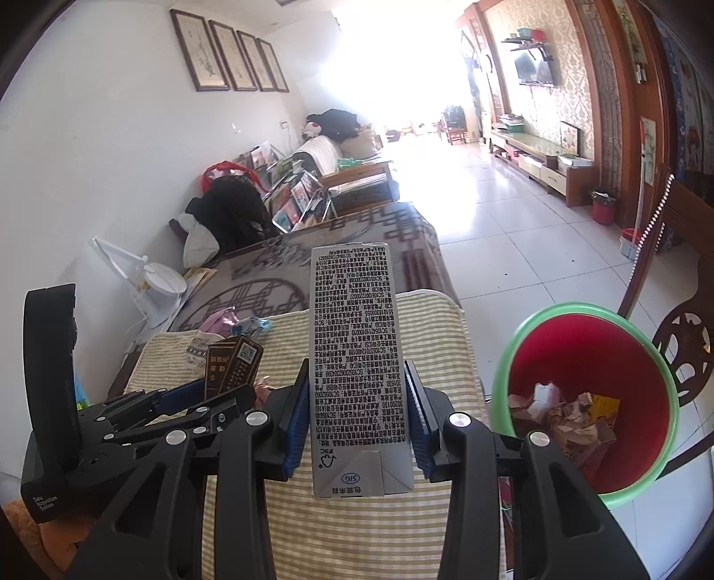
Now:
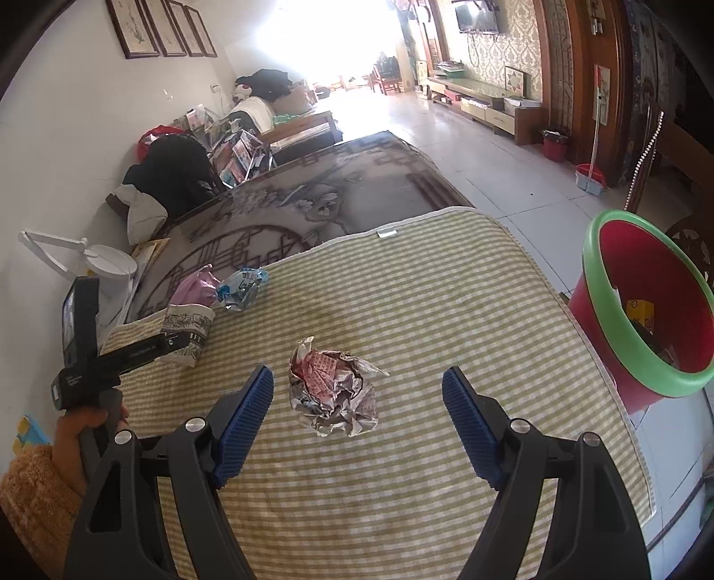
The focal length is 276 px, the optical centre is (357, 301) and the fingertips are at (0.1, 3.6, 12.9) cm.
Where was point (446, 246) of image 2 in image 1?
[400, 326]
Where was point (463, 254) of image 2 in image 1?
[409, 334]
